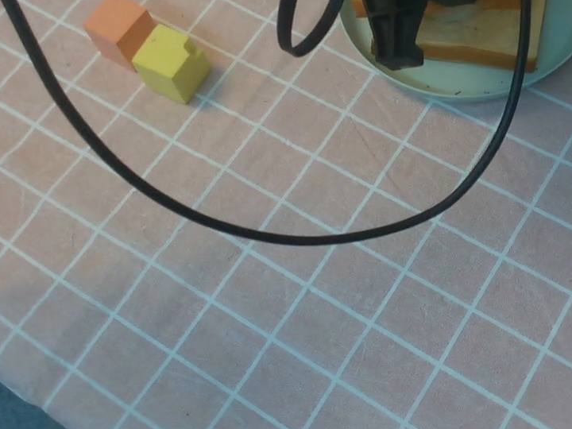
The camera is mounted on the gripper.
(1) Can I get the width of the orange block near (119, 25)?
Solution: 4.2 centimeters.
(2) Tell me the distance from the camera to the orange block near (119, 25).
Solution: 51.6 centimeters.
